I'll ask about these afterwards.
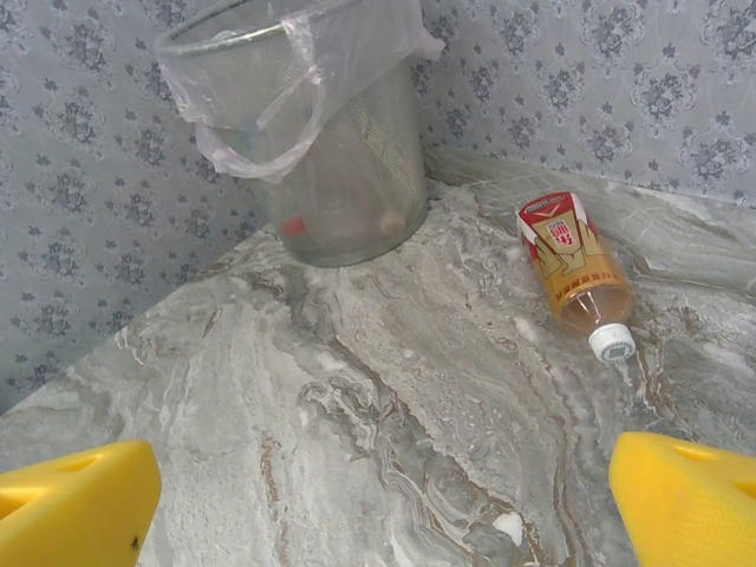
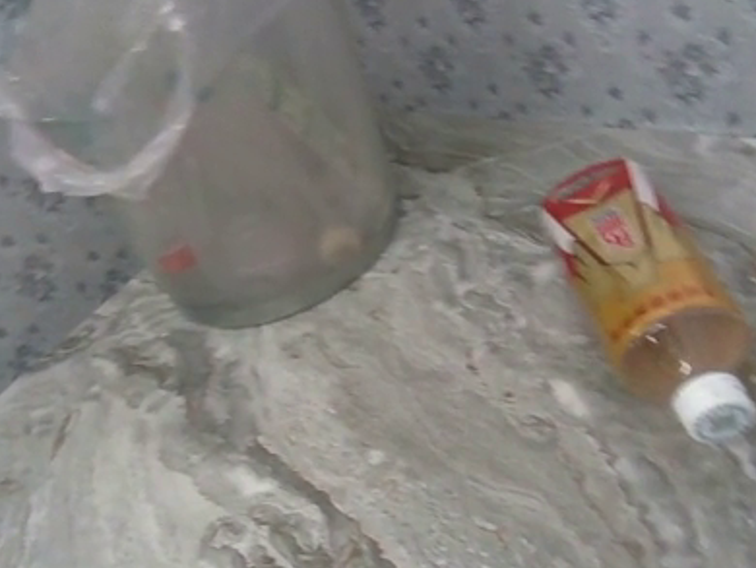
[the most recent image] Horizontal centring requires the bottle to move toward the left.
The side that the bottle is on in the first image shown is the right.
